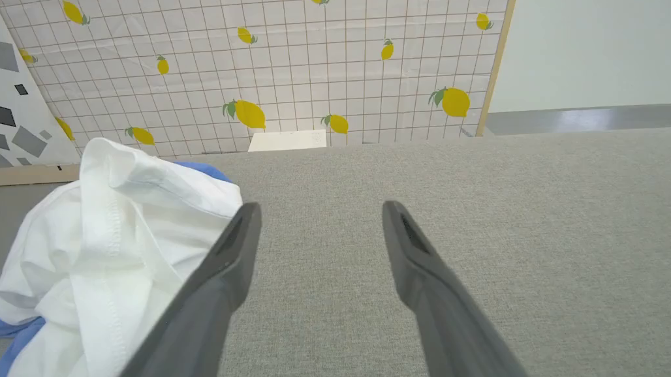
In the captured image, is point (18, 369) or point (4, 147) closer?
point (18, 369)

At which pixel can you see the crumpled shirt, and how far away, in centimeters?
[107,252], 16.9 centimeters

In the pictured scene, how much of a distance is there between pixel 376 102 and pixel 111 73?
28.71 inches

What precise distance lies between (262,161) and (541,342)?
1.092 ft

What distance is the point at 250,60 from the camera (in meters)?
0.820

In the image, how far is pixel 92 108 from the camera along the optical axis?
2.808ft

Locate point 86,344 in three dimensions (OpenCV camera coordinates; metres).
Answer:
(-0.127, 0.080, 0.149)

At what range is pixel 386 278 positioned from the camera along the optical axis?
256mm

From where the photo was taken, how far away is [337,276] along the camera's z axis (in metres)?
0.258

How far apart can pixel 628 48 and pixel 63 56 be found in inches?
66.38

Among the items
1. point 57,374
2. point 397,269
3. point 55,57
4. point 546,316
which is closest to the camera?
point 397,269

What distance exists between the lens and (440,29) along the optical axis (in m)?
0.815

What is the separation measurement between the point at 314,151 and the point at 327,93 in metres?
0.506

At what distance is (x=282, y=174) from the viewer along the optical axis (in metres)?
0.386

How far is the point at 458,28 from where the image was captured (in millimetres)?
817

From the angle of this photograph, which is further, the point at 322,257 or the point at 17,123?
the point at 17,123

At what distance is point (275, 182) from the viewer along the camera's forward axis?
37.1 centimetres

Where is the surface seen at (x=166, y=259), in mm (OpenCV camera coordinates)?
(-102, 43, 185)
